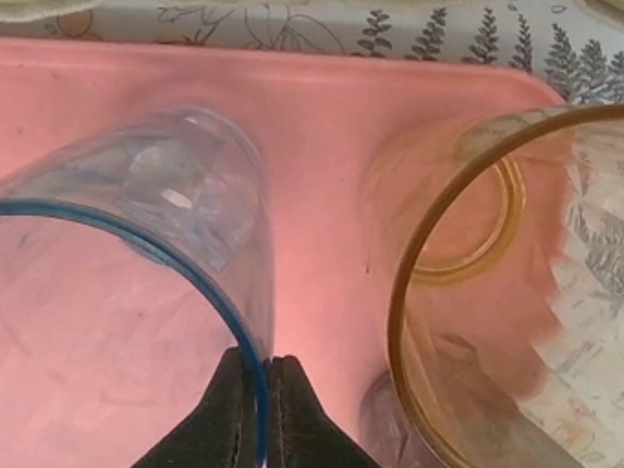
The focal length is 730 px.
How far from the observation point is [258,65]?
0.853ft

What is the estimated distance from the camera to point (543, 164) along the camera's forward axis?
0.271 meters

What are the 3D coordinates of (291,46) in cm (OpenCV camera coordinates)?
(-0.8, -6.7, 26.3)

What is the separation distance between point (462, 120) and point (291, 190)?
0.066m

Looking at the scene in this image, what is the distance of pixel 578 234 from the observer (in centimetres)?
26.9

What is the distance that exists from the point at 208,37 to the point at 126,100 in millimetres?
37

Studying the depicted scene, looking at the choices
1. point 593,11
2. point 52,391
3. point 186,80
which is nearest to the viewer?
point 52,391

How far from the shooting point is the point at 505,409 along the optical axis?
0.184 m

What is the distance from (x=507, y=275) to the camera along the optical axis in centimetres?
28.2

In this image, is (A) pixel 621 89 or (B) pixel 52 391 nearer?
(B) pixel 52 391

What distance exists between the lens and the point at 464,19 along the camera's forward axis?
0.871ft

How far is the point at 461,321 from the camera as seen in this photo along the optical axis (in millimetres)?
283

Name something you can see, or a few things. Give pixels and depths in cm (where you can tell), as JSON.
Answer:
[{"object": "amber tumbler", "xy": [604, 299]}, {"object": "blue-rimmed tumbler", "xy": [69, 336], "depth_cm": 18.2}]

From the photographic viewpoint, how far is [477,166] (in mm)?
134

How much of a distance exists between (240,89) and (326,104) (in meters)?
0.032

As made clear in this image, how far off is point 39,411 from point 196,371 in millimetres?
39

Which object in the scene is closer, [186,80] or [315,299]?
[186,80]

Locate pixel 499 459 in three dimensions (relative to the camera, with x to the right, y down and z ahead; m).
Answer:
(0.040, 0.048, 0.154)
